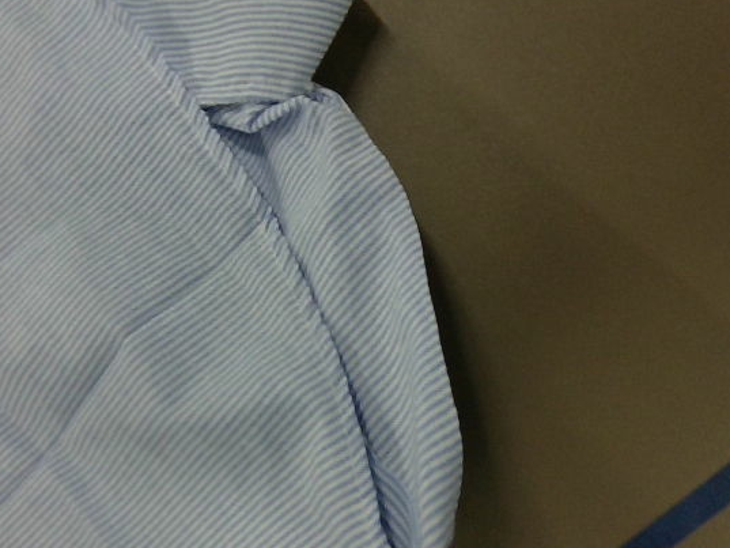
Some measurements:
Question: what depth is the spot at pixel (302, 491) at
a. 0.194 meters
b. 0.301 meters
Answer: a.

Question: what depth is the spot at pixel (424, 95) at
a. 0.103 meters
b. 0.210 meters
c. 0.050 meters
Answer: b.

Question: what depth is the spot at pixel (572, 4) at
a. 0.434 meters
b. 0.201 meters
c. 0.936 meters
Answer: b.

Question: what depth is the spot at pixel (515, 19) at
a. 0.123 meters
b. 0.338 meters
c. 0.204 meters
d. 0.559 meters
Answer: c.

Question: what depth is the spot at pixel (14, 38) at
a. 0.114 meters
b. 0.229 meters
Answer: b.

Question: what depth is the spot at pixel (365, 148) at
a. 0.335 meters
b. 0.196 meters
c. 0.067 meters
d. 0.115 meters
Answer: b.

